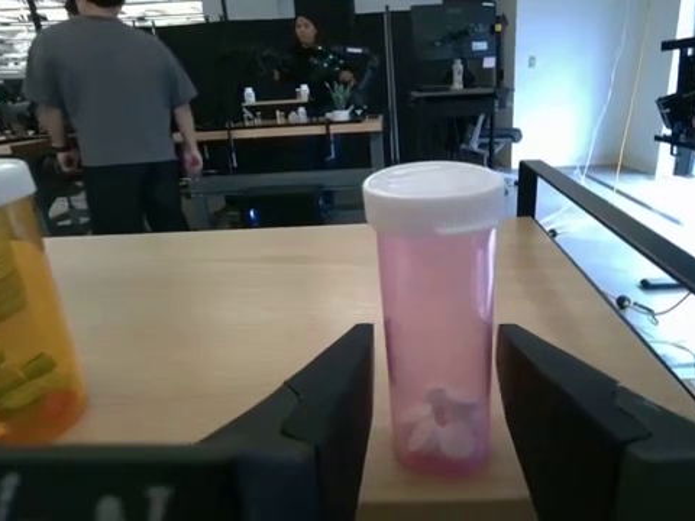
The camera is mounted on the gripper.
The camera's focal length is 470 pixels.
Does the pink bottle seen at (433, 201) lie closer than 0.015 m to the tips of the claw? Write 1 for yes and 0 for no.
0
